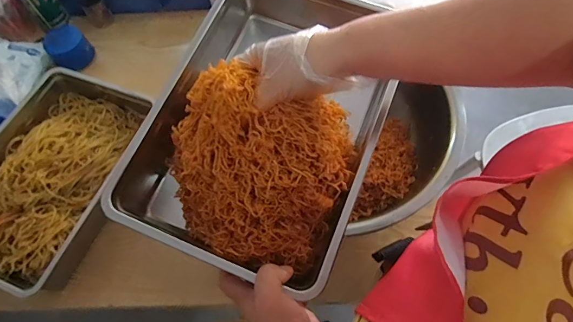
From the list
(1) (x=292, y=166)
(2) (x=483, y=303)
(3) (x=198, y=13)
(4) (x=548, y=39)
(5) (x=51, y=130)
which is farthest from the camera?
(3) (x=198, y=13)

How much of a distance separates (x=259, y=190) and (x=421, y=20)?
200 mm

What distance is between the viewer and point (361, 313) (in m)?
0.24

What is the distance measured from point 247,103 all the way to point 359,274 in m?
0.34

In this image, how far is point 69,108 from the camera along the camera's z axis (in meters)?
0.68

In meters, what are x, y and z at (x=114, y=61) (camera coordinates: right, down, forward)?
(-0.344, -0.199, 0.737)

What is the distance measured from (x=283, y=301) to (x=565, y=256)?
207 mm

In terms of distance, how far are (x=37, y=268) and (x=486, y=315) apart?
579mm

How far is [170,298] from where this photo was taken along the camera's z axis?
556 mm

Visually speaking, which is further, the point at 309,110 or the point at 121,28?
the point at 121,28

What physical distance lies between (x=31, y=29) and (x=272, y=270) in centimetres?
77.1

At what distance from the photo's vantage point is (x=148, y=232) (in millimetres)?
352

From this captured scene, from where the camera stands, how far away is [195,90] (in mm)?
341

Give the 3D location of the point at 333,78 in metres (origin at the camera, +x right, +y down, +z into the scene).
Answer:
(0.039, -0.068, 0.306)

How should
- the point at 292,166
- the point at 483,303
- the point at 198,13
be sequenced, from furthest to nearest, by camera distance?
the point at 198,13 → the point at 292,166 → the point at 483,303

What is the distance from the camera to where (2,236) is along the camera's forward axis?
56.2cm

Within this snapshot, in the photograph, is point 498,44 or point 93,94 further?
point 93,94

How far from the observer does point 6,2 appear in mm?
710

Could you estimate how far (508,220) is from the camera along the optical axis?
0.691 ft

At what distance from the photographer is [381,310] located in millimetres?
223

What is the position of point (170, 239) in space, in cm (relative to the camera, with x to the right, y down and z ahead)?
(-10.7, 7.1, 34.8)

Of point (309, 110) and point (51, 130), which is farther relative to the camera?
point (51, 130)

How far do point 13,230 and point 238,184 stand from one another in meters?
0.42
